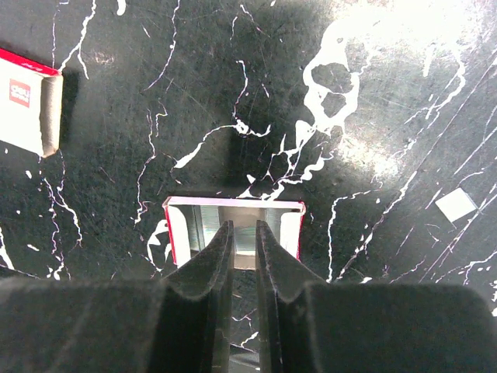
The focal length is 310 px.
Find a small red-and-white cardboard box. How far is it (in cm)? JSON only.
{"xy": [29, 85], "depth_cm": 12.6}
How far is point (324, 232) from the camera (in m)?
0.157
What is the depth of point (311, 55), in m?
0.119
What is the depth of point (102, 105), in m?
0.140
